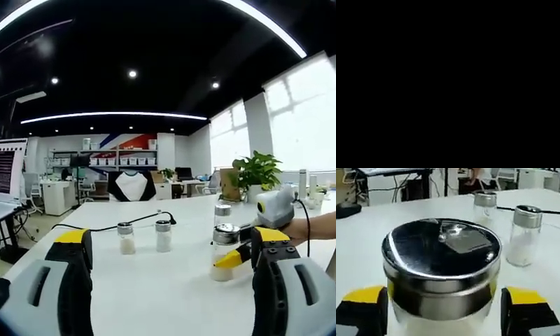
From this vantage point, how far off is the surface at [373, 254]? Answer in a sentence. The distance from the camera to the surface at [373, 254] comes out to 10.9 inches.
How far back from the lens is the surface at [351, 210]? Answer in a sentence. The surface at [351, 210] sits 17.2 inches from the camera.
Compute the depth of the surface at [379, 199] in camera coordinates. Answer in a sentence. The z-distance from the camera to the surface at [379, 199] is 70.0 inches.
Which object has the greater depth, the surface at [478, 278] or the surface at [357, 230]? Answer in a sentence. Comparing the surface at [478, 278] with the surface at [357, 230], the object at greater depth is the surface at [357, 230].
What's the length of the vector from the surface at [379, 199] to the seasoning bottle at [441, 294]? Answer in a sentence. The direct distance between the surface at [379, 199] and the seasoning bottle at [441, 294] works out to 77.4 inches.
